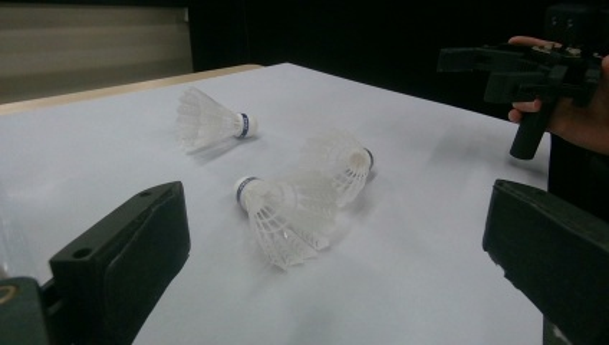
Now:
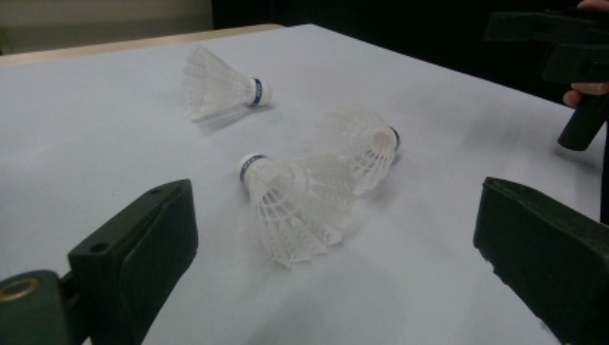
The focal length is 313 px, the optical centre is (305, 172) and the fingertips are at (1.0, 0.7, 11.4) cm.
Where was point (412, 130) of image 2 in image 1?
[384, 150]
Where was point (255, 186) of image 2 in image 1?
[252, 200]
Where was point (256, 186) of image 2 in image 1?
[252, 200]
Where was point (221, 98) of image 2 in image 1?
[213, 132]
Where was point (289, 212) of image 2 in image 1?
[281, 225]
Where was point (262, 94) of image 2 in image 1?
[248, 126]
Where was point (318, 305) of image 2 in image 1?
[313, 299]
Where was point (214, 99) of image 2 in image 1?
[206, 133]
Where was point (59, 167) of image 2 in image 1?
[69, 200]
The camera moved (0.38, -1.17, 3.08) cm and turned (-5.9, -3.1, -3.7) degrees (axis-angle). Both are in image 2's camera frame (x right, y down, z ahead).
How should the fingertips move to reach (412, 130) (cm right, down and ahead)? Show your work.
In image 1: (384, 150)
Lens distortion: small
Corrected for the turn = (384, 150) rotated by (5.9, 3.1, 3.7) degrees = (406, 123)
Parallax in y = 123 - 130 = -7 px, too small to triangulate
Depth ≈ 31.8 cm
Right of the camera = (x - centre x) * depth / focal length = (412 - 305) * 31.8 / 313 = 10.9 cm
Down from the camera = (y - centre y) * depth / focal length = (130 - 172) * 31.8 / 313 = -4.3 cm
From the fingertips = (right, down, depth) - fingertips = (10.9, -4.3, 31.8) - (1.0, 0.7, 11.4) = (9.9, -5.0, 20.4) cm
Between the fingers? no
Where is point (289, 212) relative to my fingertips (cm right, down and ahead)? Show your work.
In image 1: (281, 225)
Lens distortion: small
Corrected for the turn = (281, 225) rotated by (5.9, 3.1, 3.7) degrees = (296, 191)
Parallax in y = 191 - 212 = -21 px
Pixels from centre = 191 - 172 = 19 px
Depth = (focal length * move down - pixels from centre * move ahead) / parallax = (313 * (-1.17) - 19 * 3.08) / (-21) = (-366.21 - 58.52) / (-21) = -424.73 / (-21) = 20.2 cm
Right of the camera = (x - centre x) * depth / focal length = (289 - 305) * 20.2 / 313 = -1.0 cm
Down from the camera = (y - centre y) * depth / focal length = (212 - 172) * 20.2 / 313 = 2.6 cm
From the fingertips = (right, down, depth) - fingertips = (-1.0, 2.6, 20.2) - (1.0, 0.7, 11.4) = (-2.0, 1.9, 8.8) cm
Between the fingers? no
